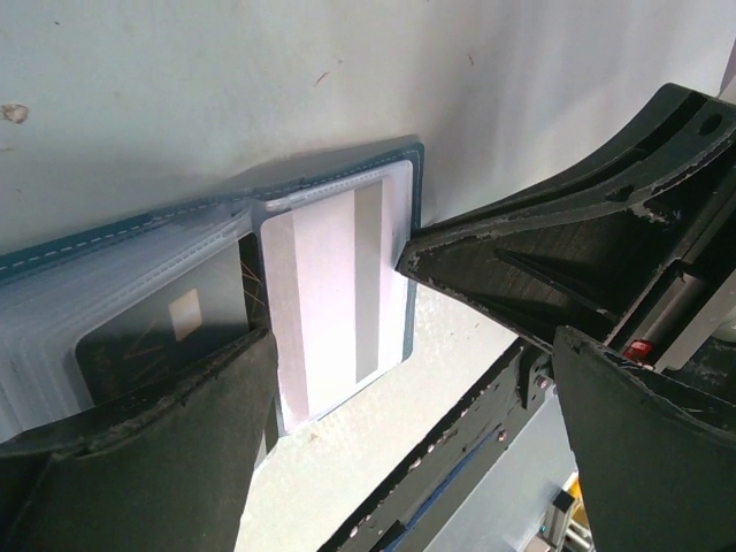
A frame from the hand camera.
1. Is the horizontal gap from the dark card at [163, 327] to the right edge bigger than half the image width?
Yes.
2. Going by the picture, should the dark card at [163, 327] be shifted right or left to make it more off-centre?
Left.
